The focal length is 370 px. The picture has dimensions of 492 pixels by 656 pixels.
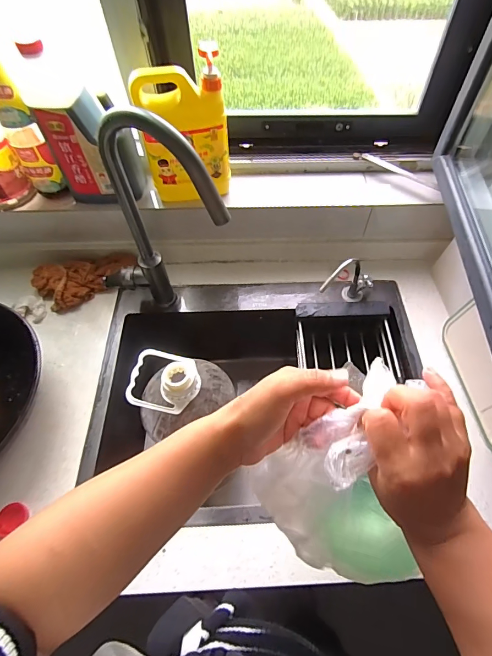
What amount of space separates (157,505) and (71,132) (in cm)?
58.9

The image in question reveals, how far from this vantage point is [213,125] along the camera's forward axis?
598 mm

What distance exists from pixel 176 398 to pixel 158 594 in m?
0.26

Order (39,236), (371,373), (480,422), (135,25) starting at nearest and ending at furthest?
1. (371,373)
2. (135,25)
3. (480,422)
4. (39,236)

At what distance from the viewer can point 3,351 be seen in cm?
71.0

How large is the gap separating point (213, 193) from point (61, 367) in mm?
474

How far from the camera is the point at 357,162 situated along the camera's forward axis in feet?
2.48

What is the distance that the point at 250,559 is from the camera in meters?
0.55

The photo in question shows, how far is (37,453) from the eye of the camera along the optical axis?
632 millimetres

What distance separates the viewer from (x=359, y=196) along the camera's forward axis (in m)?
0.77

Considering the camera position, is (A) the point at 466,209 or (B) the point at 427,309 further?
(B) the point at 427,309

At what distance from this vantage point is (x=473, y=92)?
1.829ft

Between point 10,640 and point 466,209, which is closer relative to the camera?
point 10,640

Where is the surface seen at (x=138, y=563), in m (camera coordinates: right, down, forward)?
(-0.084, 0.185, 0.310)

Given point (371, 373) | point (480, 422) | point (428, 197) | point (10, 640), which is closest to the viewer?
point (10, 640)

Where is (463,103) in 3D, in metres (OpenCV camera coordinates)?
(0.365, -0.376, 0.578)

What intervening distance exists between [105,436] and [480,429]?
0.73 meters

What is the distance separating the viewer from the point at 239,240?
0.81m

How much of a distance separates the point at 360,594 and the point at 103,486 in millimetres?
1205

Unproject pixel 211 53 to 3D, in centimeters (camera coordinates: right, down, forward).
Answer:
(-5.0, -40.4, 52.2)

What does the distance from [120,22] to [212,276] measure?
459mm

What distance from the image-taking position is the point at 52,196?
73.7cm

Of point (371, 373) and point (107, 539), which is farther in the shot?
point (371, 373)
